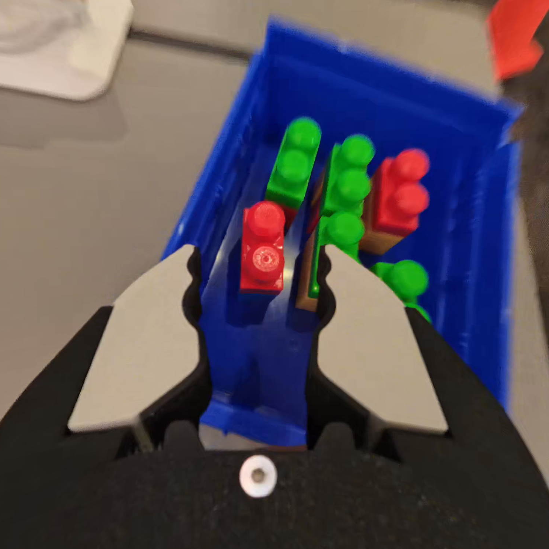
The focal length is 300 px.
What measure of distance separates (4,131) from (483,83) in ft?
1.845

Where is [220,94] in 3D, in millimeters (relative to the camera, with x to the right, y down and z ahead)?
(-63, -204, 328)

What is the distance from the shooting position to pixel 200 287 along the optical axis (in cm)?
25.7

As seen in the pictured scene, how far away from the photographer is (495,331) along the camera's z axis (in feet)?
0.639

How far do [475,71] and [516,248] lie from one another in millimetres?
253

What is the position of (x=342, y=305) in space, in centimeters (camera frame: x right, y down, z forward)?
(2.0, 0.9, 9.3)

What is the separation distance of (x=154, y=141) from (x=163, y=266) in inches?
9.85

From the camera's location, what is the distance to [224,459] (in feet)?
0.169

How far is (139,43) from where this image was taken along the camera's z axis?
329 millimetres

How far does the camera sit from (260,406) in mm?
247

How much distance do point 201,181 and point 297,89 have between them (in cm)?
15.7

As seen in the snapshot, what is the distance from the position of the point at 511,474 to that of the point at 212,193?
195mm

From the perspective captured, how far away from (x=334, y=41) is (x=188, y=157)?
164 mm

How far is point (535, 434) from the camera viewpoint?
28.2 cm

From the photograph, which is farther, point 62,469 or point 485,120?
point 485,120

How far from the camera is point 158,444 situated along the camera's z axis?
6.7cm

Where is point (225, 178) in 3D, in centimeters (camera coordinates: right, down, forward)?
(-3.9, -7.3, 22.1)

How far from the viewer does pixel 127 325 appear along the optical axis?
0.269ft

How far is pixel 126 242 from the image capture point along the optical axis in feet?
0.873
